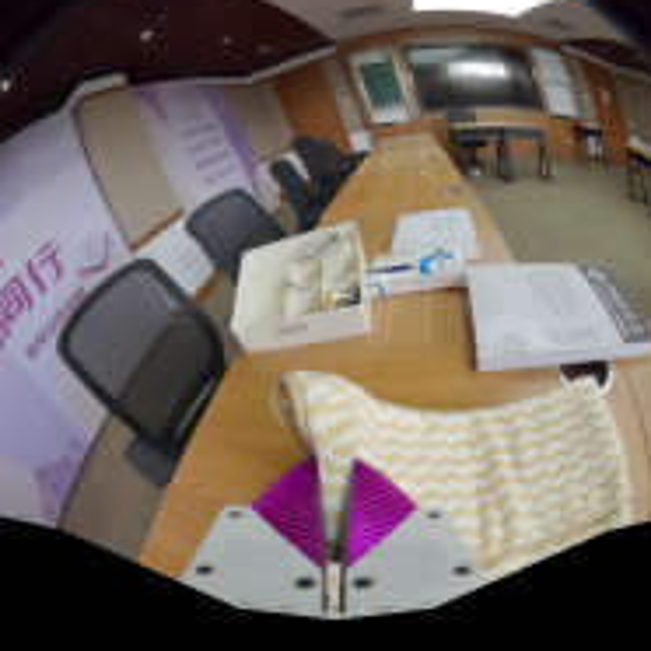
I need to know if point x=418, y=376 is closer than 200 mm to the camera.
Nope

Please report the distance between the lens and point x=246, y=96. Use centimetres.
388.8

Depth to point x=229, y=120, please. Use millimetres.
3494

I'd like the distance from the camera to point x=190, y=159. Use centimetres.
288.5

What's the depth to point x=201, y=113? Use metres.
2.949

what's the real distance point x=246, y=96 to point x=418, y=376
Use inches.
215.3

